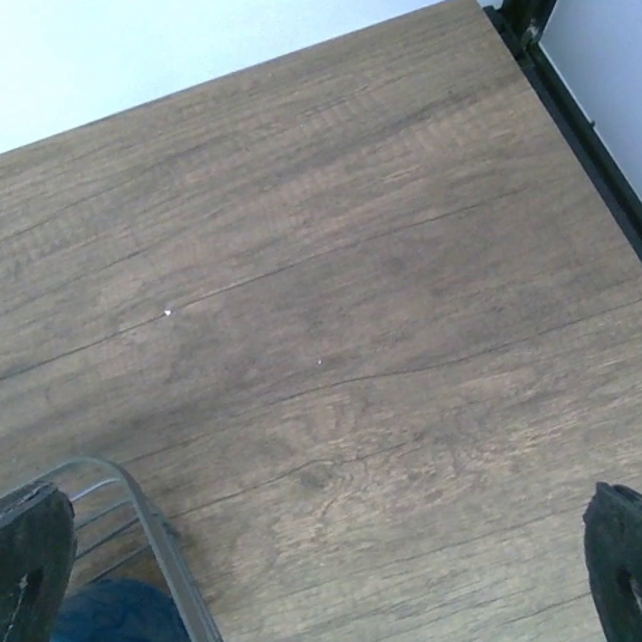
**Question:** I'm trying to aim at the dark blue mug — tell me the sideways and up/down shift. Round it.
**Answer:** About 9 cm left and 15 cm down.

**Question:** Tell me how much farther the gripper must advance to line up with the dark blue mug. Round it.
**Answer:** Close to 9 cm.

